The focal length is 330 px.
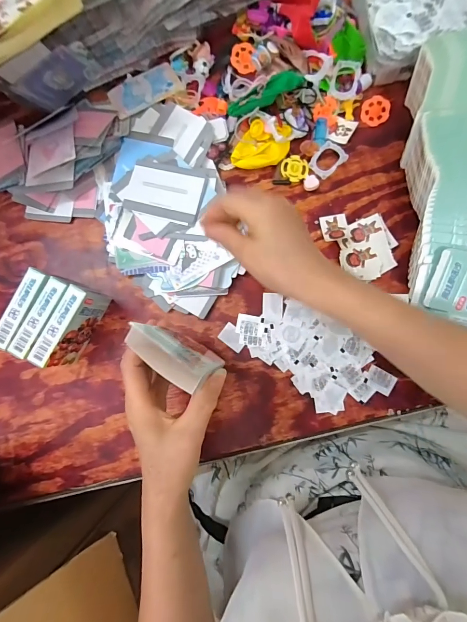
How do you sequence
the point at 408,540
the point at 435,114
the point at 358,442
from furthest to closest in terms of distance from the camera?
the point at 358,442 → the point at 435,114 → the point at 408,540

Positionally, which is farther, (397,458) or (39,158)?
(39,158)

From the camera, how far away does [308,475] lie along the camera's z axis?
369 mm

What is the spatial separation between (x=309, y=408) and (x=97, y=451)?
0.257 metres

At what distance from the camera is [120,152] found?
412 mm

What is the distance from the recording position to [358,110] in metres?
0.403

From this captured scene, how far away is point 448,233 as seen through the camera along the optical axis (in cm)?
34.7

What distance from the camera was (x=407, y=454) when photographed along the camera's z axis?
357mm

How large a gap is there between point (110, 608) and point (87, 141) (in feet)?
1.639

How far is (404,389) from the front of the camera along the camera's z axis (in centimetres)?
37.5

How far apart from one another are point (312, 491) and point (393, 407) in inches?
5.05

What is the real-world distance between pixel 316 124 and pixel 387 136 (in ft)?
0.283

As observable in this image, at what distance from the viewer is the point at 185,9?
382 millimetres

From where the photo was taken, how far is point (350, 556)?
0.760 ft

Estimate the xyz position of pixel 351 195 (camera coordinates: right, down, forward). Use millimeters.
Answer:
(141, -139, 401)

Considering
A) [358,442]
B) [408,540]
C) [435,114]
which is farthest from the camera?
[358,442]

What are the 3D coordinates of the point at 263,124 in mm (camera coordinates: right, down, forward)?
(34, -216, 386)

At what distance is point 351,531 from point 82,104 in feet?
1.784

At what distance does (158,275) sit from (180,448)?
0.205 metres

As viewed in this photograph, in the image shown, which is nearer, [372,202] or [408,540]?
[408,540]

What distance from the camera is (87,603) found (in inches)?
12.28

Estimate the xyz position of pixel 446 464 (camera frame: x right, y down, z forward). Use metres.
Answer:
(0.230, 0.166, 0.361)

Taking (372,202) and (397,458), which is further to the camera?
(372,202)
